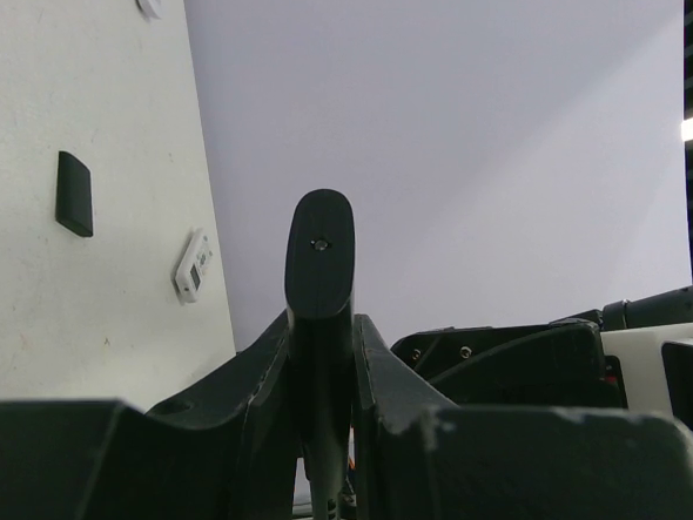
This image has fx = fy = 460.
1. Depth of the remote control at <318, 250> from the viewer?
About 9.3 cm
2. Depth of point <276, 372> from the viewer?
About 9.1 cm
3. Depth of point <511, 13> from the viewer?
About 84.9 cm
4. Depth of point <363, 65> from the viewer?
About 84.7 cm
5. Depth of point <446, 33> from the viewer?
About 84.8 cm
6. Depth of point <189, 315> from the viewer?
About 61.0 cm
